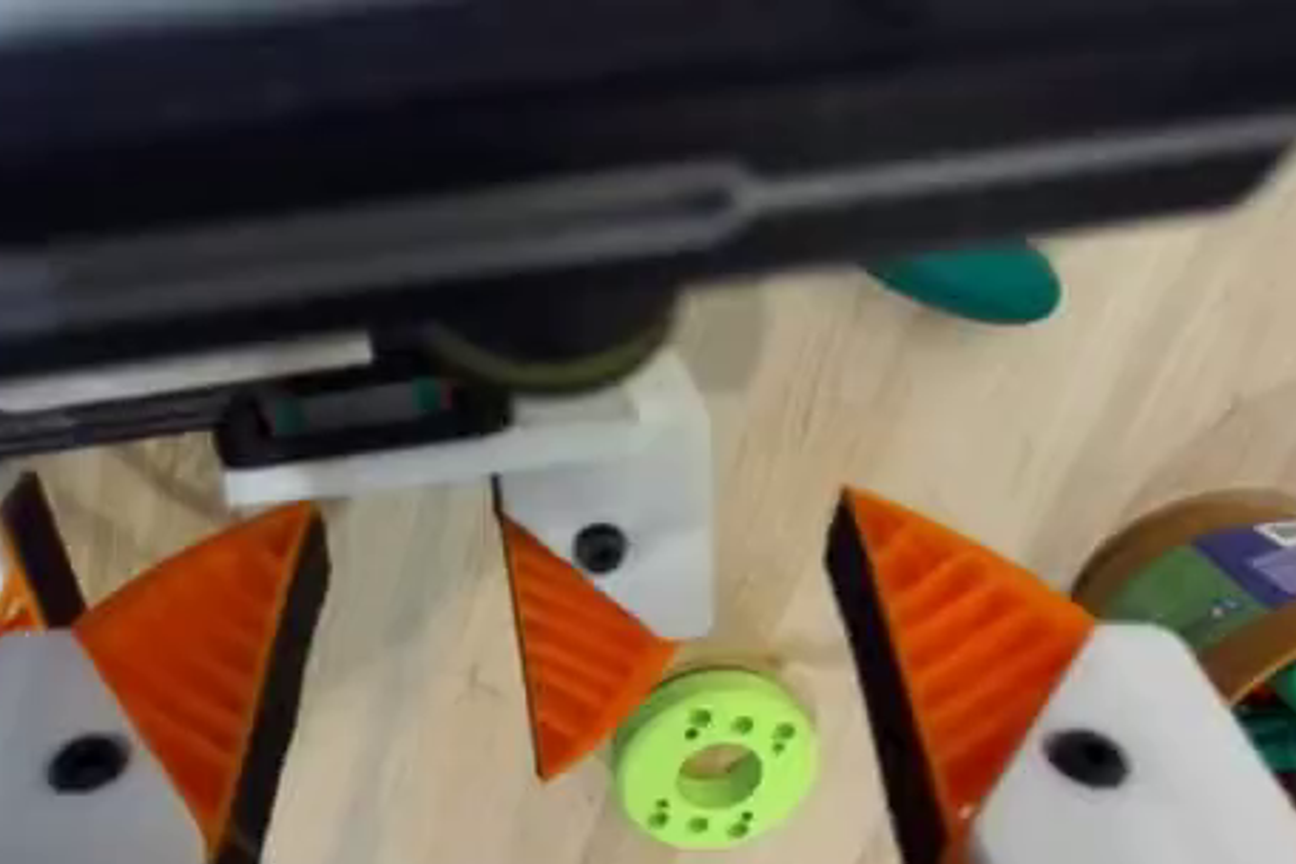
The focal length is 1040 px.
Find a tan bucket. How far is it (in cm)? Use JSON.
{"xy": [1271, 615], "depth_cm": 36.3}
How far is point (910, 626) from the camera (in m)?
0.14
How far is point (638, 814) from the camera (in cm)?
45.4
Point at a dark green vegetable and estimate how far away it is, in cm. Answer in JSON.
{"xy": [970, 279], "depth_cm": 34.9}
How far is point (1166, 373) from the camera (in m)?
0.41
